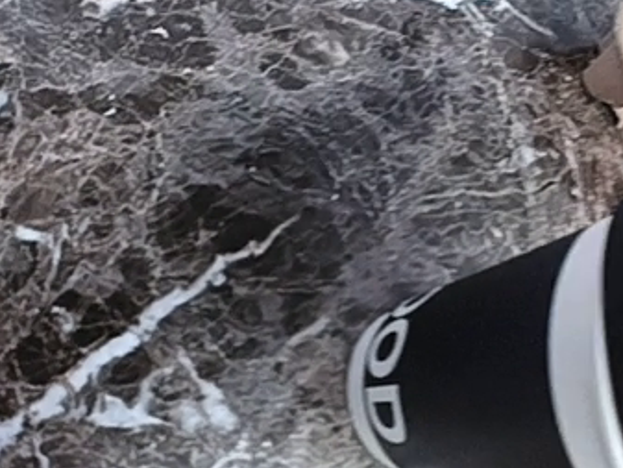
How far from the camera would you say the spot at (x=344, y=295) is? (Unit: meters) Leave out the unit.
0.217
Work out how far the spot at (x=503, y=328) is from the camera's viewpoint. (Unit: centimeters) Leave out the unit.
14.5
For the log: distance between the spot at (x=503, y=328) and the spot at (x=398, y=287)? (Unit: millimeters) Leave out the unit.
87
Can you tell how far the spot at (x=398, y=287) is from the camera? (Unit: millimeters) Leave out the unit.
230
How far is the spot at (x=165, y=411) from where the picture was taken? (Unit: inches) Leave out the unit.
6.8
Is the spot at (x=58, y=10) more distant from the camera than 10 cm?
yes
